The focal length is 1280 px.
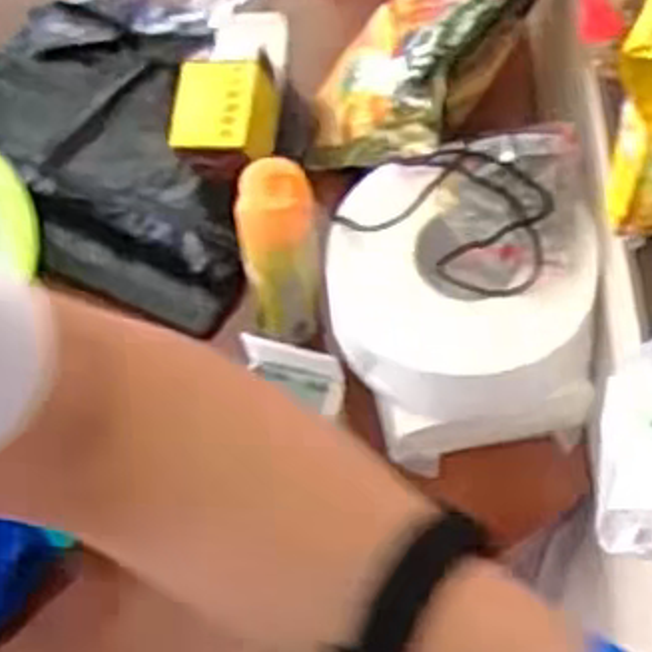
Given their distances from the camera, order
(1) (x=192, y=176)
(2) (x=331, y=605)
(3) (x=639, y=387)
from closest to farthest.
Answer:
1. (2) (x=331, y=605)
2. (3) (x=639, y=387)
3. (1) (x=192, y=176)

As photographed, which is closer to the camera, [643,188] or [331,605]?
[331,605]

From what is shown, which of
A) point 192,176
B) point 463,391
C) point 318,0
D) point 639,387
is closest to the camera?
point 639,387

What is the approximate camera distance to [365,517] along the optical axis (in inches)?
15.65

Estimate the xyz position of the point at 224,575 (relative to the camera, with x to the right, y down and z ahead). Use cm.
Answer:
(-3.3, 8.1, 41.2)

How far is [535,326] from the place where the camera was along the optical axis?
1049 mm

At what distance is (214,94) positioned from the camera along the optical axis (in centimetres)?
128.6

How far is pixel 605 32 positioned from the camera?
1.028m

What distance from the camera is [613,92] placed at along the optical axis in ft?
3.462

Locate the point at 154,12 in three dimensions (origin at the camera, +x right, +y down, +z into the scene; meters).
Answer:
(-0.178, -0.328, 1.392)

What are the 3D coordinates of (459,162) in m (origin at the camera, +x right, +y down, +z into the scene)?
(0.111, -0.134, 1.058)

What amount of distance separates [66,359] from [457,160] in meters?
0.686

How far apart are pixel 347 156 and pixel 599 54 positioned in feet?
1.014

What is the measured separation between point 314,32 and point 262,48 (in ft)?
0.905

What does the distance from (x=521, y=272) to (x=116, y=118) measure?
20.29 inches

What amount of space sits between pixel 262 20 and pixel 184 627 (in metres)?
0.614

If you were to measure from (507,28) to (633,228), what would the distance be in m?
0.297

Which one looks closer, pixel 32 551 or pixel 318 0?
pixel 32 551

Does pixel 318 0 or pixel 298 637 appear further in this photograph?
pixel 318 0

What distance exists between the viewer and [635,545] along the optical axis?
0.827 meters

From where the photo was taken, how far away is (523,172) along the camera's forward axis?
3.472ft

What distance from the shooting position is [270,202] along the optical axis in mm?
1044

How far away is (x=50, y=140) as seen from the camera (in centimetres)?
137.1
